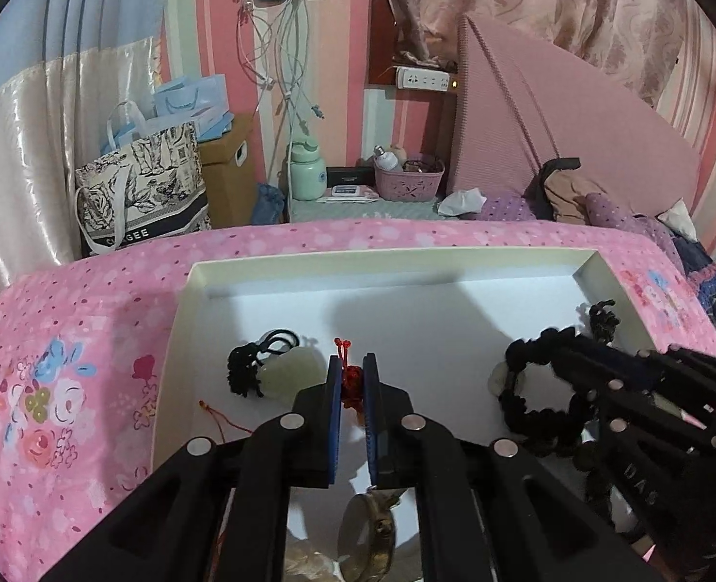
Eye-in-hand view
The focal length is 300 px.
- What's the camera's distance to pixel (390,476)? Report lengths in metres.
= 0.063
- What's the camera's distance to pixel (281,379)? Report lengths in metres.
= 0.146
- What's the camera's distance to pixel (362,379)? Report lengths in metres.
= 0.111
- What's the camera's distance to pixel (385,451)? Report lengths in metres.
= 0.069
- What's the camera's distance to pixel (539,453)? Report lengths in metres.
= 0.122
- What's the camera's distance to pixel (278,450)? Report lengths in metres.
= 0.063
